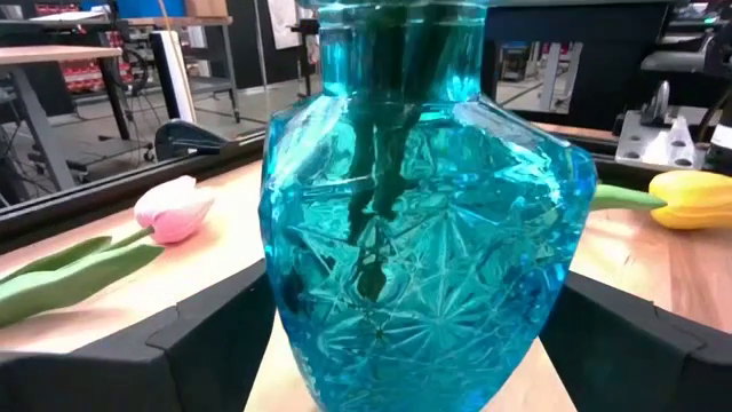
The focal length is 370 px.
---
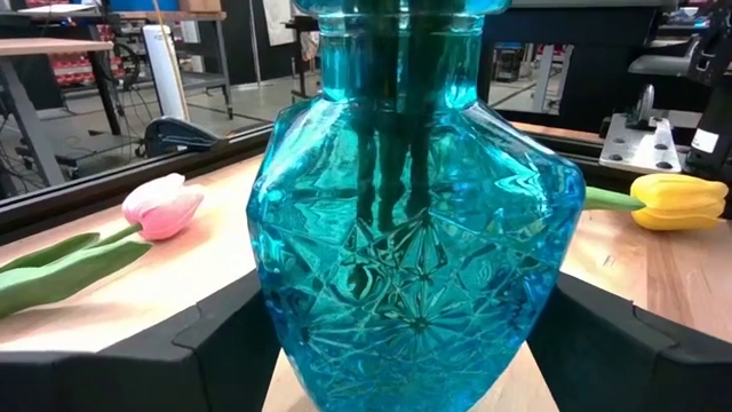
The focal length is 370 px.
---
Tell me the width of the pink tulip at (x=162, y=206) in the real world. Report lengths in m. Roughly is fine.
0.04

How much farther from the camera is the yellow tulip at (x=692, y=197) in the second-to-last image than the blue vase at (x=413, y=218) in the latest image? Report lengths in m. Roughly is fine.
0.14

